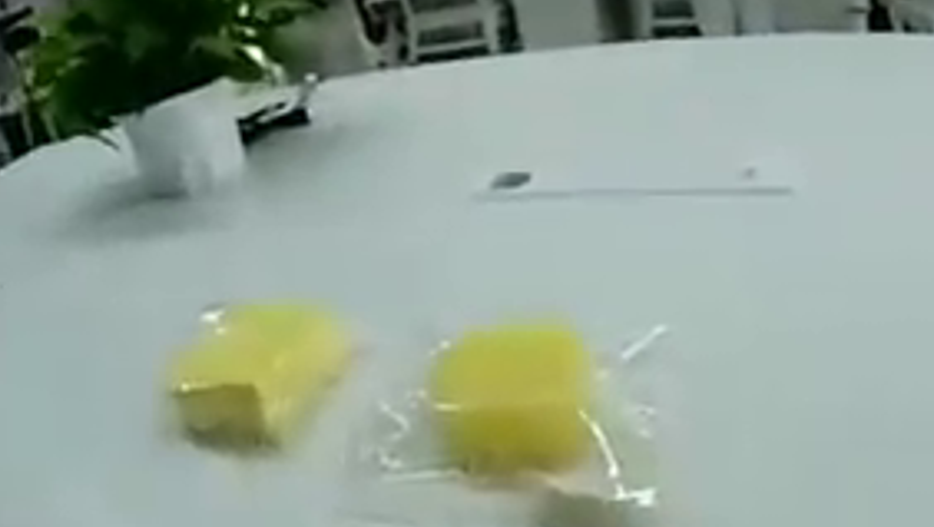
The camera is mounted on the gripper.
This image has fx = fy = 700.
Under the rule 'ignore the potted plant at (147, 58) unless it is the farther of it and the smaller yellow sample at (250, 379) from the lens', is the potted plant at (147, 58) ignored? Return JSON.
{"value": "no"}

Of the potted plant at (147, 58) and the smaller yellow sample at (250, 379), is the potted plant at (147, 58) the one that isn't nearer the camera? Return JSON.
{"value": "yes"}

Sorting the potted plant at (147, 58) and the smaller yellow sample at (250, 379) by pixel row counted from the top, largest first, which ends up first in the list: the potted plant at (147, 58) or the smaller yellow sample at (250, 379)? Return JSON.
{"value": "the smaller yellow sample"}

